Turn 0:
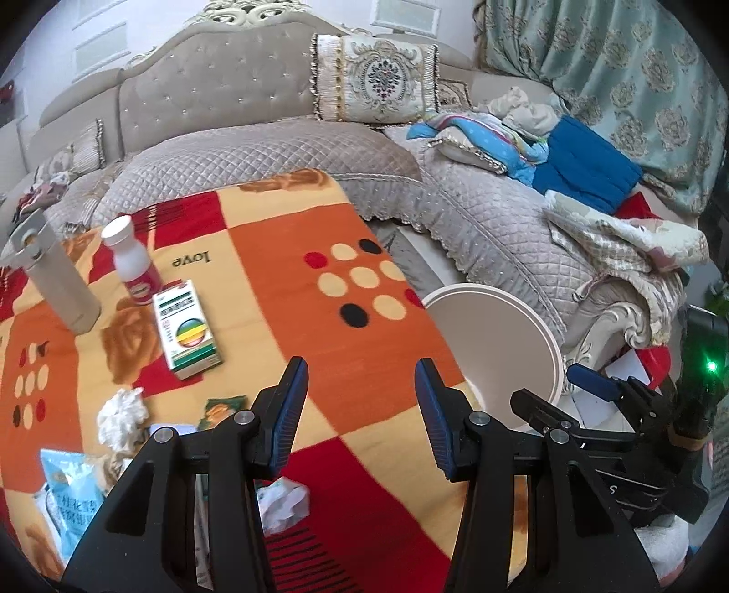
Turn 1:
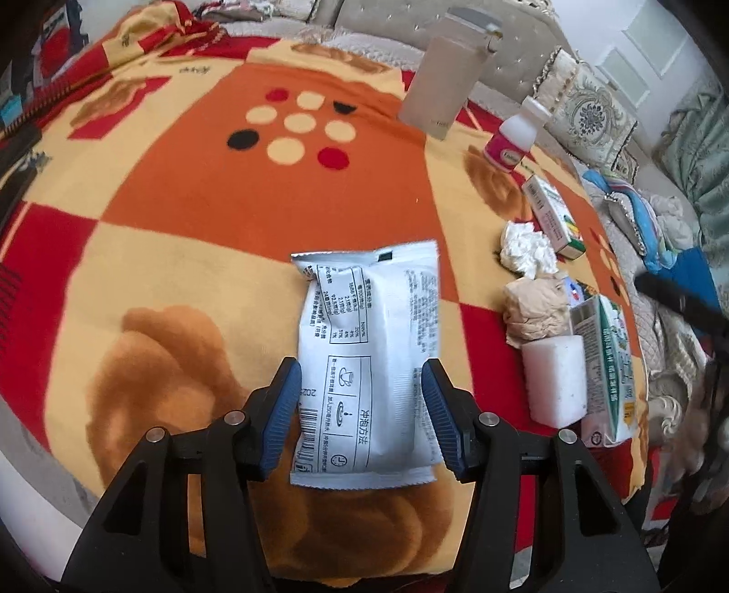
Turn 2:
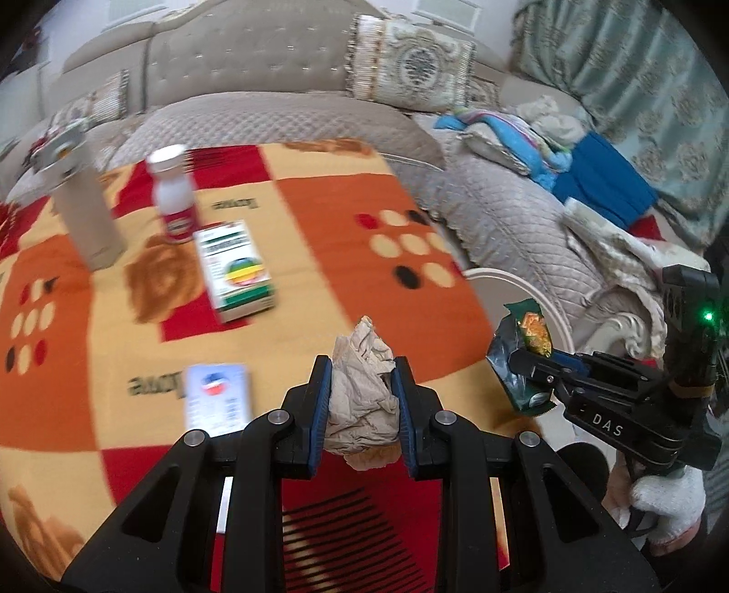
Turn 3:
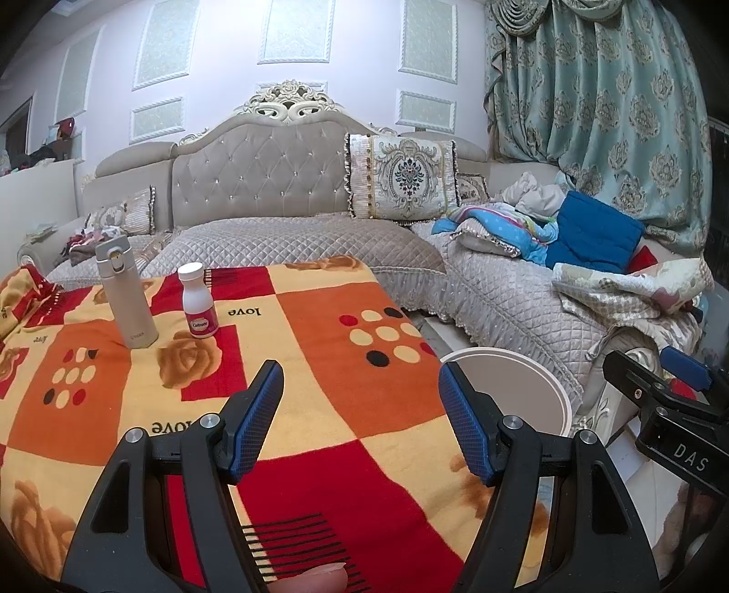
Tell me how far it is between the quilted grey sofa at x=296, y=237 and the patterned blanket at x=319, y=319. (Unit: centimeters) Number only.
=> 81.9
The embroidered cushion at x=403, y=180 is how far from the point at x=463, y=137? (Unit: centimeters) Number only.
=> 91.3
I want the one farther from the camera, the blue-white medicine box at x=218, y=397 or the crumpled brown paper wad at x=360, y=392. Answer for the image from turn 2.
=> blue-white medicine box
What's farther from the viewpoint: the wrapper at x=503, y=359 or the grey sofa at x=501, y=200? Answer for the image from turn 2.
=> grey sofa
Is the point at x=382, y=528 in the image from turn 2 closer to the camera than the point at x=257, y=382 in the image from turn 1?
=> no
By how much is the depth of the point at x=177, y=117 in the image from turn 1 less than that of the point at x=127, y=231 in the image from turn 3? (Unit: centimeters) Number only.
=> 103.7
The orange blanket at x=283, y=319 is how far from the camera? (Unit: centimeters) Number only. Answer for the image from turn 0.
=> 28.8
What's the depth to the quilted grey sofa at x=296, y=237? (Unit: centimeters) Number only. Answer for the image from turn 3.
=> 117.2
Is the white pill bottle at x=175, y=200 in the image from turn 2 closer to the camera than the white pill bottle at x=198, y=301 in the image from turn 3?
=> yes
